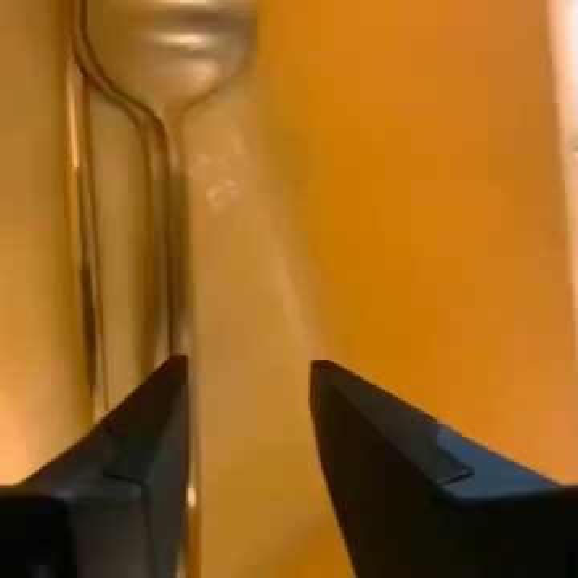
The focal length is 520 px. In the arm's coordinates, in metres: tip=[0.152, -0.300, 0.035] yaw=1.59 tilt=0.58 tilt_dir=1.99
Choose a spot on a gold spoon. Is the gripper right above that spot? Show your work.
Gold spoon: at (159, 97)
Spot straight below the gripper: (183, 341)
Offset right in the picture ≈ -0.007 m
Offset up in the picture ≈ 0.062 m
Picture right, in the arm's axes = (cos(yaw), sin(yaw)) = (cos(1.59), sin(1.59)) = (-0.019, 1.000)
Picture up, in the arm's axes = (-sin(yaw), cos(yaw)) = (-1.000, -0.019)
Move = offset right · picture right + offset up · picture up = -0.007 · (-0.019, 1.000) + 0.062 · (-1.000, -0.019) = (-0.062, -0.008) m
Target = tip + move = (0.152, -0.300) + (-0.062, -0.008) = (0.090, -0.308) m
Distance to move = √((-0.062)² + (-0.008)²) = 0.063 m
Lined up (within 0.02 m)? 0.063 ≥ 0.02, so no
